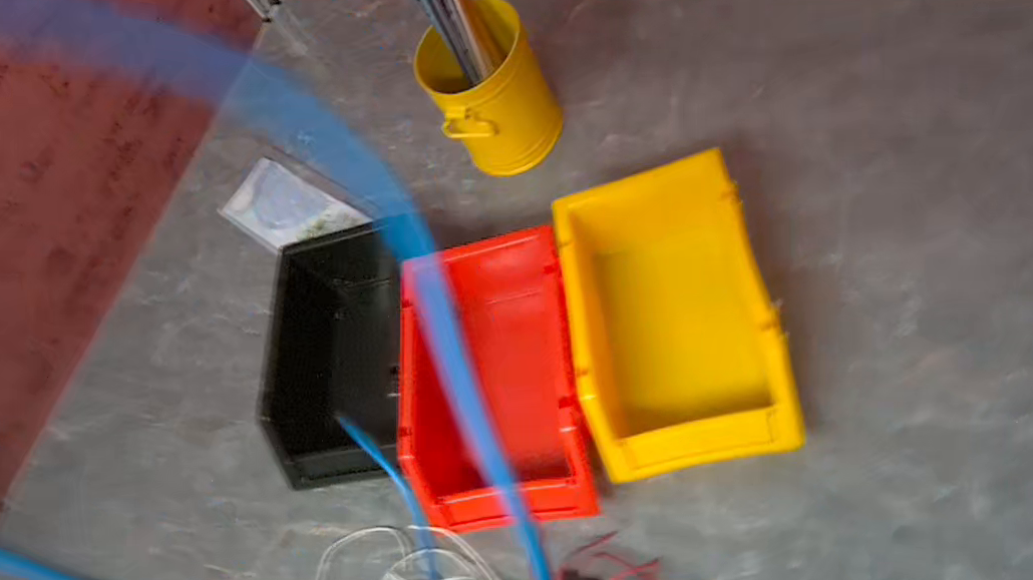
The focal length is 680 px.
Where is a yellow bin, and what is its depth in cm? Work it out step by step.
Position in the image: (504, 117)
Edges: (442, 113), (537, 66)
Size in pixels = √((537 - 442)² + (113 - 66)²) = 106 px
Real size ≈ 8.7 cm
Distance = focal length × real size / size in pixels = 680 × 8.7 / 106 = 55.8 cm
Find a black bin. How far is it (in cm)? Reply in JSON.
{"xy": [331, 368], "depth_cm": 59.0}
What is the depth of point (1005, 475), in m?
0.39
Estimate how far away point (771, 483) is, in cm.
43.1
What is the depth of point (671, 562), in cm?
43.3
